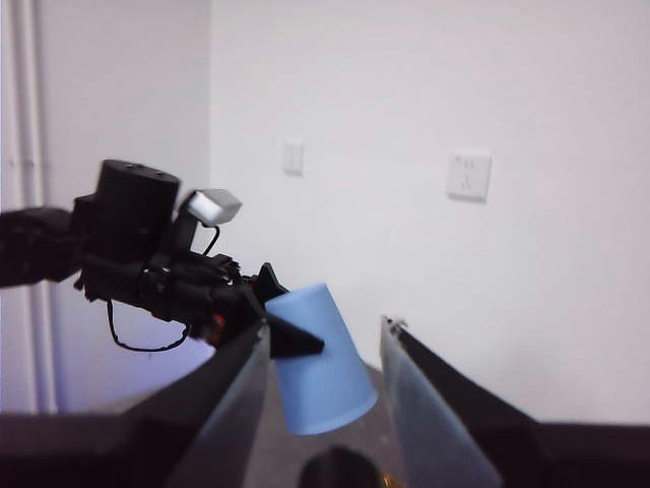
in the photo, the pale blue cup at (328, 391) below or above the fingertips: below
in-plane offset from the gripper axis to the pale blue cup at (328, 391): 3 millimeters left, then 167 millimeters down
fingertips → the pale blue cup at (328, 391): 244 millimeters
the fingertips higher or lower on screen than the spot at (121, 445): higher
